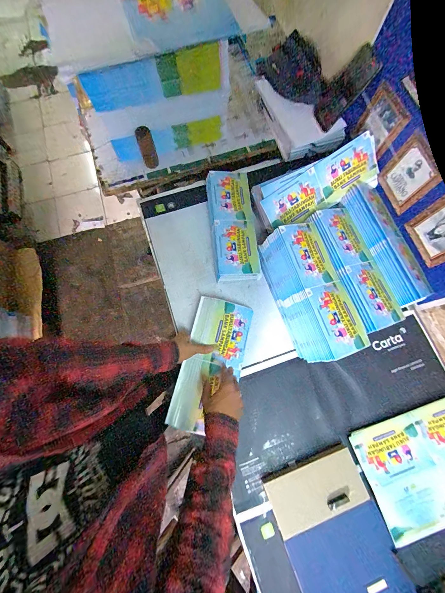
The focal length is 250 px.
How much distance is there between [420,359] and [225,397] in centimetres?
52.1

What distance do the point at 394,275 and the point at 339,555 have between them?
698 mm

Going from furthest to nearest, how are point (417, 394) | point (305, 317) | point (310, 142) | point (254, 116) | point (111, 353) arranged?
1. point (254, 116)
2. point (310, 142)
3. point (417, 394)
4. point (305, 317)
5. point (111, 353)

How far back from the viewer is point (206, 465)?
0.410m

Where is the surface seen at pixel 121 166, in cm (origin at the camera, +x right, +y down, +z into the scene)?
(-30.2, -39.0, 75.9)

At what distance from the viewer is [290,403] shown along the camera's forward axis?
626 mm

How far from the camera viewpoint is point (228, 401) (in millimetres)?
484

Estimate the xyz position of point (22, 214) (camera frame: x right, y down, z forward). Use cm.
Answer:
(-132.7, -54.3, 167.4)

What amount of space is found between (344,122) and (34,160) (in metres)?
2.150

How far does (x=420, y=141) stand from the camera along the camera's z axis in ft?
1.816

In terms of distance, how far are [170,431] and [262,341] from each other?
11.90 inches

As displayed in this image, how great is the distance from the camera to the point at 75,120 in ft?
6.759

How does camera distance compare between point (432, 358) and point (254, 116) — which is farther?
point (254, 116)

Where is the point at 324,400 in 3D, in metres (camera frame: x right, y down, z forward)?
(0.251, 0.258, 0.623)

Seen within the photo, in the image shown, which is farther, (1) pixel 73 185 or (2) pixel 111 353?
(1) pixel 73 185

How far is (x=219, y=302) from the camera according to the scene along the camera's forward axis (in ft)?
2.069

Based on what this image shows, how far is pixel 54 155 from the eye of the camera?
6.175 feet

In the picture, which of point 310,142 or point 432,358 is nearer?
point 432,358

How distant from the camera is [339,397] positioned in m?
0.623

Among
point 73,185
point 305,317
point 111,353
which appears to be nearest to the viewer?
point 111,353

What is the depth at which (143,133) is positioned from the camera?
2.241ft

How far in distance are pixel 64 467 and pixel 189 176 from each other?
0.741 meters

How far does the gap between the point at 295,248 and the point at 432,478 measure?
59.0 centimetres
